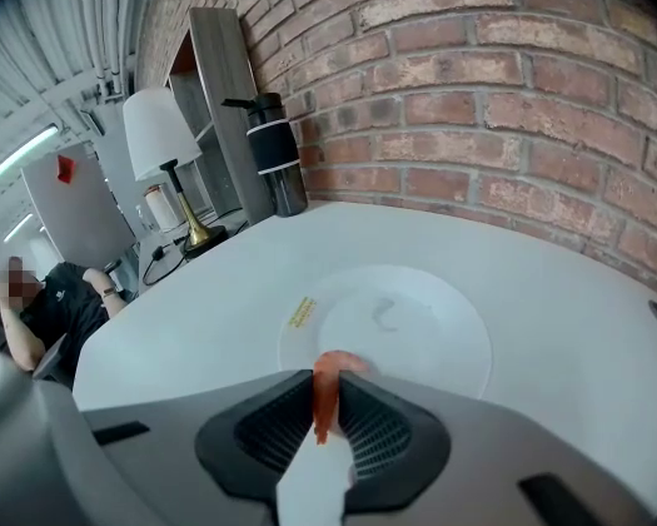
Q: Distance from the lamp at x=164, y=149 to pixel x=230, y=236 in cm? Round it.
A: Roughly 24 centimeters.
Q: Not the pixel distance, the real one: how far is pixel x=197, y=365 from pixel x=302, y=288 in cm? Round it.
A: approx 13 centimeters
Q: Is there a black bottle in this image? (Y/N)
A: Y
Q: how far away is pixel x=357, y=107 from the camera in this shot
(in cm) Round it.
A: I'd estimate 29 centimeters.
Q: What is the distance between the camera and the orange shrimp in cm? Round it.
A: The orange shrimp sits about 10 centimeters away.
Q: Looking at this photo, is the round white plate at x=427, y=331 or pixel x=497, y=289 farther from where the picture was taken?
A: pixel x=497, y=289
